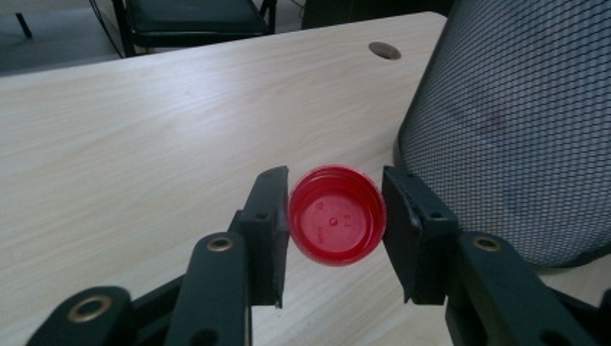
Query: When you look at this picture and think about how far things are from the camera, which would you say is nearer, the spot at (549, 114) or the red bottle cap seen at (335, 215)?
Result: the red bottle cap seen at (335, 215)
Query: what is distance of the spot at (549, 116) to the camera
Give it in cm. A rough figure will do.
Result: ~16 cm
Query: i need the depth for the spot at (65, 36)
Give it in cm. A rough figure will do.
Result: ~140 cm
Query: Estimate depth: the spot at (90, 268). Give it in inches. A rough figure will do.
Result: ~7 in
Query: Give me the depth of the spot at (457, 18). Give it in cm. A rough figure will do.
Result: ~20 cm
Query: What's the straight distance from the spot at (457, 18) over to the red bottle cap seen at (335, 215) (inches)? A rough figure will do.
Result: ~7 in
